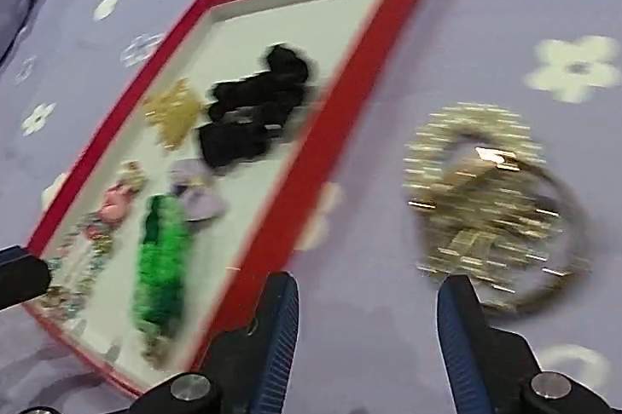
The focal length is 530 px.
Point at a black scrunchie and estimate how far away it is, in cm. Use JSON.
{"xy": [241, 139], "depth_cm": 28.2}
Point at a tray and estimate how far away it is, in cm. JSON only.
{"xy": [340, 12], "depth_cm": 34.3}
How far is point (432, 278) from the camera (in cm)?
19.6
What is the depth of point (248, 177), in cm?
28.0
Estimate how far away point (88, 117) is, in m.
0.413
